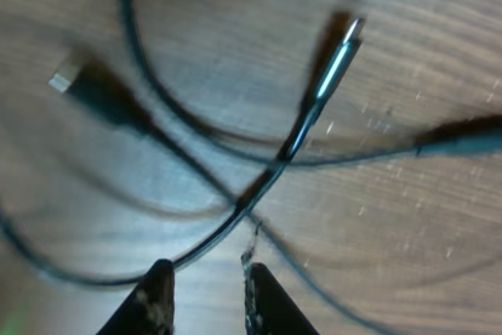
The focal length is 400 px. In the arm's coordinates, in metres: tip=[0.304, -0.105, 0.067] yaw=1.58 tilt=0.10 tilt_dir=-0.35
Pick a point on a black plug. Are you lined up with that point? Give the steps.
Black plug: pixel (84, 79)
Spot straight below the gripper: (218, 127)
Gap right in the image ≈ -0.049 m
Gap up in the image ≈ 0.023 m
Image right, in the arm's axes = (cos(yaw), sin(yaw)) = (cos(1.58), sin(1.58)) = (-0.009, 1.000)
Image up, in the arm's axes = (-sin(yaw), cos(yaw)) = (-1.000, -0.009)
Move = gap right · image right + gap up · image up = -0.049 · (-0.009, 1.000) + 0.023 · (-1.000, -0.009) = (-0.023, -0.049) m
Target = tip + move = (0.304, -0.105) + (-0.023, -0.049) = (0.281, -0.154) m
Length of the move = √((-0.023)² + (-0.049)²) = 0.054 m
Lined up (within 0.02 m)? 0.054 ≥ 0.02, so no
